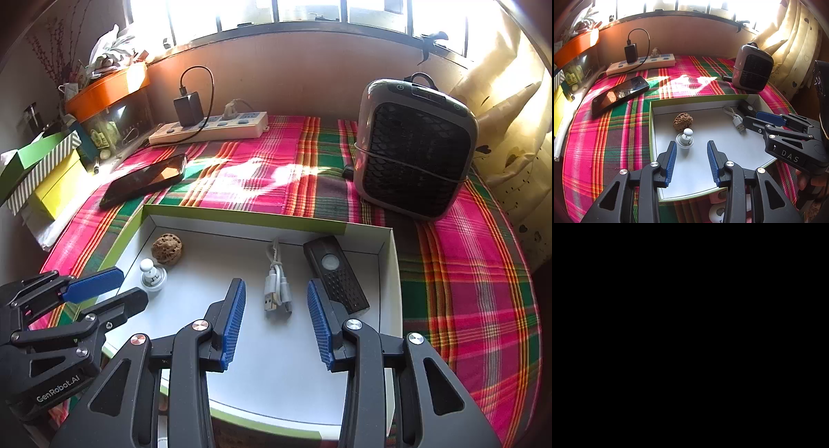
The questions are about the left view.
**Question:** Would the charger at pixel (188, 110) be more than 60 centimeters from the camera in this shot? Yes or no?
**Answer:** no

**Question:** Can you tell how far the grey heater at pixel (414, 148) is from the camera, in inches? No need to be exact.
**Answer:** The grey heater at pixel (414, 148) sits about 6 inches away.

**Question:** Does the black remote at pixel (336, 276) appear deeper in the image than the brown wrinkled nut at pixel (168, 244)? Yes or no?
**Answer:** no

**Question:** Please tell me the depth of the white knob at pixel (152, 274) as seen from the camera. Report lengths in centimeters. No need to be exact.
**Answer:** About 16 centimeters.

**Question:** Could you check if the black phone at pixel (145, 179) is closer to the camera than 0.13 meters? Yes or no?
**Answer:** no

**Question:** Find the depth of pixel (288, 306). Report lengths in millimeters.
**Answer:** Depth: 145 millimeters.

